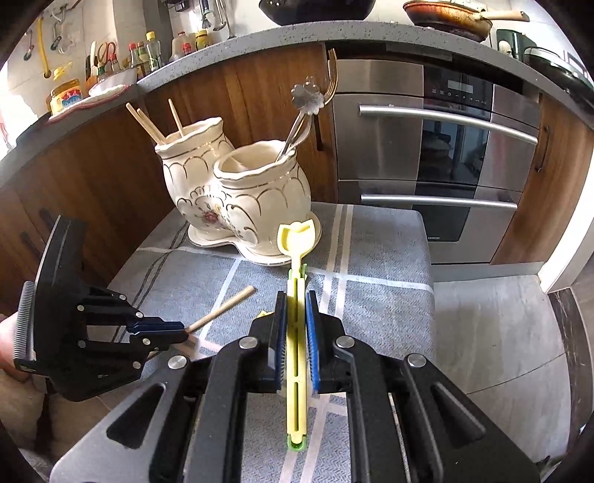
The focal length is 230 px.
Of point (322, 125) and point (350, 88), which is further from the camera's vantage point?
point (322, 125)

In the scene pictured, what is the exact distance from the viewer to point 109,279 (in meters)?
0.390

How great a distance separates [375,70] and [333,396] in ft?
1.692

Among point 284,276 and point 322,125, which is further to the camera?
point 322,125

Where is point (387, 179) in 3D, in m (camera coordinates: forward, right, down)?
(0.509, 0.227, -0.156)

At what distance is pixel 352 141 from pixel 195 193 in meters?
0.376

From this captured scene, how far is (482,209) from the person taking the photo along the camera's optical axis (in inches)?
19.21

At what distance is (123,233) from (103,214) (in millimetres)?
77

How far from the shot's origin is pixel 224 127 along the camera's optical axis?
1.558 ft

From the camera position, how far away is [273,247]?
0.230 meters

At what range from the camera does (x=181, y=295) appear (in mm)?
245

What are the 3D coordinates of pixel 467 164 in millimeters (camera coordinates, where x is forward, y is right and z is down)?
(423, 430, -197)

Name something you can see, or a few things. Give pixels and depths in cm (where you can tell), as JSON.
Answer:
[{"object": "small padded stool", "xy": [390, 260], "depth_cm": 23.6}, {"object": "yellow tulip-tipped utensil", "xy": [297, 242], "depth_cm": 15.4}, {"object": "counter", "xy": [185, 65], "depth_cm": 34.0}, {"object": "steel oven", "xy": [446, 156], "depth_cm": 42.8}, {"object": "holder", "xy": [238, 193], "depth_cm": 18.9}, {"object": "floor", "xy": [501, 334]}]

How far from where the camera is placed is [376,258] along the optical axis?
24.2 cm

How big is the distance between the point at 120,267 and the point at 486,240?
106.3cm

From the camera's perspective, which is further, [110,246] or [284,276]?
[110,246]

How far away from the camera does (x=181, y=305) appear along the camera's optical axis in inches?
9.22

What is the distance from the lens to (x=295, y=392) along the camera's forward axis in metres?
0.097
